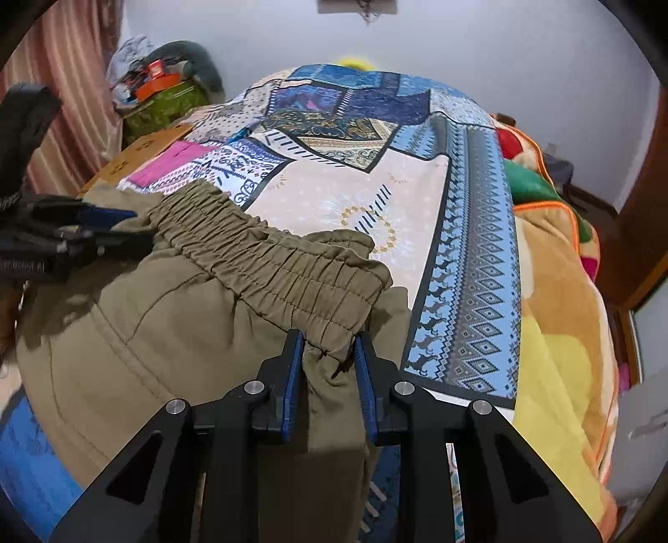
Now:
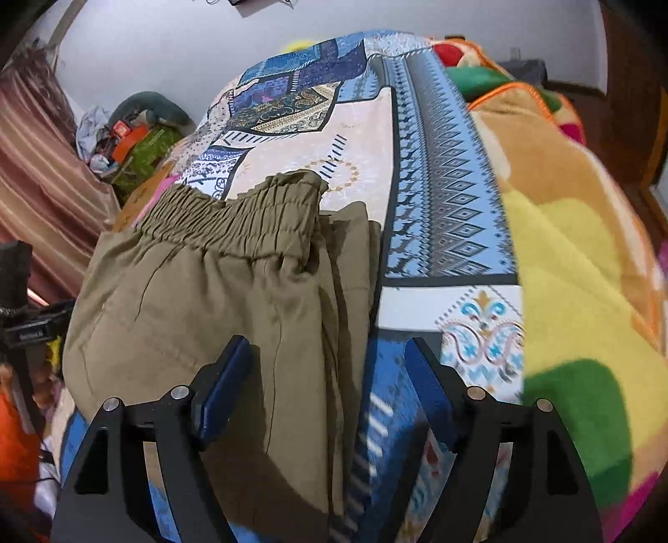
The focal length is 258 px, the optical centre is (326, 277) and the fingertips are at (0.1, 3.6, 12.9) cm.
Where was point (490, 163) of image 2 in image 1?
[520, 283]
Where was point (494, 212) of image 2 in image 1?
[512, 336]
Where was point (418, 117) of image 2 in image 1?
[466, 202]
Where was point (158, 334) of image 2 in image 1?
[157, 376]
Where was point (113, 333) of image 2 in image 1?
[94, 345]
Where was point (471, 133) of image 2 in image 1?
[511, 244]
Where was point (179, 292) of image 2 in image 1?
[195, 335]
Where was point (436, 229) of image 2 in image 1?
[459, 336]
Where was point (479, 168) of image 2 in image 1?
[511, 285]
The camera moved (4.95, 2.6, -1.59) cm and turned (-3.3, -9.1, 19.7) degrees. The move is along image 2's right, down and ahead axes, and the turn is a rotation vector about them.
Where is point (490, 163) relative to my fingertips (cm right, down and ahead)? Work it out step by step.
Same point in image 1: (520, 283)
Lens distortion: too large to triangulate
Depth by eye ≈ 16.2 cm
Right of the camera ≈ 13.2 cm
Down from the camera ≈ -9.1 cm
From the fingertips = (right, down, depth) − fingertips = (13.2, -9.1, 16.2) − (0.1, 3.6, 12.9) = (13.1, -12.7, 3.3) cm
If I closed now, would that point be between the fingertips? no
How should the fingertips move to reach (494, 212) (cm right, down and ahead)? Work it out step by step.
Same point in image 1: (512, 336)
Lens distortion: too large to triangulate
Depth by eye ≈ 14.0 cm
Right of the camera ≈ 11.1 cm
Down from the camera ≈ -4.3 cm
From the fingertips = (right, down, depth) − fingertips = (11.1, -4.3, 14.0) − (0.1, 3.6, 12.9) = (11.0, -7.9, 1.1) cm
If I closed now, would that point be between the fingertips? no
